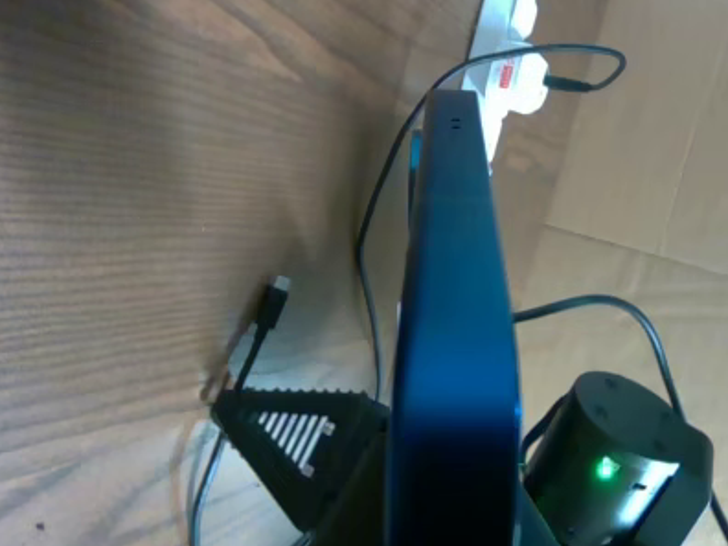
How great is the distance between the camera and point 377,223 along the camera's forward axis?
1.397ft

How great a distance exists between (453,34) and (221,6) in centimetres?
23.2

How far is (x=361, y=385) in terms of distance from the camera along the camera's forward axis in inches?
19.23

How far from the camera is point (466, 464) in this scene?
2.42 inches

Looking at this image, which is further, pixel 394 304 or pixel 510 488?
pixel 394 304

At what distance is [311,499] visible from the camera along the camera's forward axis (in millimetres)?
280

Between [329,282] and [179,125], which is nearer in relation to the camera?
[179,125]

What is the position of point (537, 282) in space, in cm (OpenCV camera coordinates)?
(26.5, 1.4, 88.5)

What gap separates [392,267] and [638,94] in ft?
1.80

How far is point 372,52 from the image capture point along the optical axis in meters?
0.35

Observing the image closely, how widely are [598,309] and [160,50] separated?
74.9cm

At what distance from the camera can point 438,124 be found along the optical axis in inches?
4.81

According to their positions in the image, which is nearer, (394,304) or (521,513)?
(521,513)

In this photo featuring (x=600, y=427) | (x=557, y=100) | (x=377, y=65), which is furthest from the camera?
(x=557, y=100)

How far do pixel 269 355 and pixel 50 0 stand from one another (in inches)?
8.60

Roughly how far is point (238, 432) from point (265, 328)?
5.8cm

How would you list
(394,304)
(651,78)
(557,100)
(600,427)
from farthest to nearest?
1. (651,78)
2. (557,100)
3. (394,304)
4. (600,427)

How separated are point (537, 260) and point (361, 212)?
0.55 metres

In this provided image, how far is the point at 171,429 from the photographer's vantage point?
12.25 inches

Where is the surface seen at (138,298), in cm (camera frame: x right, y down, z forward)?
(-9.4, 1.1, 26.5)

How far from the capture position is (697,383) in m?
0.77

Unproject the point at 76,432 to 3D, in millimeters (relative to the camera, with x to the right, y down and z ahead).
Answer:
(-116, 65, 261)

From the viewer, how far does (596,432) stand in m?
0.23
